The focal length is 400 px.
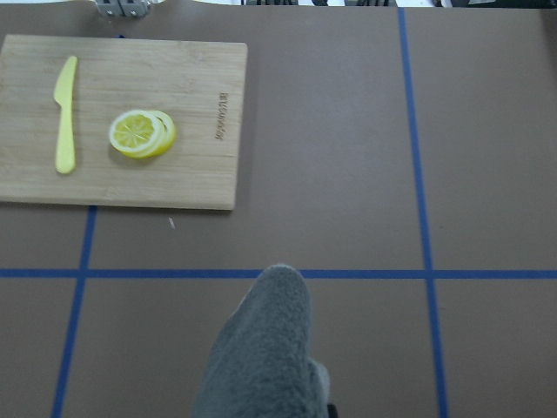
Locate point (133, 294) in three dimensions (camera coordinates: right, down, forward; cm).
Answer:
(-16.1, 9.6, 44.4)

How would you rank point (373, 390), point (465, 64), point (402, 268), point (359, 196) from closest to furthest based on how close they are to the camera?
point (373, 390) → point (402, 268) → point (359, 196) → point (465, 64)

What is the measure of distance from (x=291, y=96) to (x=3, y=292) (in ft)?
1.354

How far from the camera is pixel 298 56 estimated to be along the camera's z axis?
55.9 cm

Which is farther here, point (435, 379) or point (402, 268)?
point (402, 268)

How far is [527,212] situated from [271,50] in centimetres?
39.2

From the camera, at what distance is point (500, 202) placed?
49.0cm

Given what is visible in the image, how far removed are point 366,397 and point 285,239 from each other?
7.37 inches

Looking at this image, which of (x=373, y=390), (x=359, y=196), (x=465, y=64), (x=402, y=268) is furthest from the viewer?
(x=465, y=64)

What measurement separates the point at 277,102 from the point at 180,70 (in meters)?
0.134

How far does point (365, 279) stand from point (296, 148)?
0.596ft

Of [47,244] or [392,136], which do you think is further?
[392,136]

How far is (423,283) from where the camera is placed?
0.454 m

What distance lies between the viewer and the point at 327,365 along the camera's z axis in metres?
0.423

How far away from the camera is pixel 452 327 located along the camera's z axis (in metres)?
0.438

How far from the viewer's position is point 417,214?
0.483 metres

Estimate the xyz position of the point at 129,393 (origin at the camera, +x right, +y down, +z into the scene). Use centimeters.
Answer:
(-15.4, 19.0, 41.1)

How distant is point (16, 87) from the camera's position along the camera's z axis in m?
0.518

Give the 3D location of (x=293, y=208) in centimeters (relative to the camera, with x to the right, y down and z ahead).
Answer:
(1.7, 0.1, 48.2)

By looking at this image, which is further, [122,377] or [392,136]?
[392,136]

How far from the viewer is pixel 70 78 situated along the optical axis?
52.0 cm

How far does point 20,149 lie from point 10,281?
6.27 inches

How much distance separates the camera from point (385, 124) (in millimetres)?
525
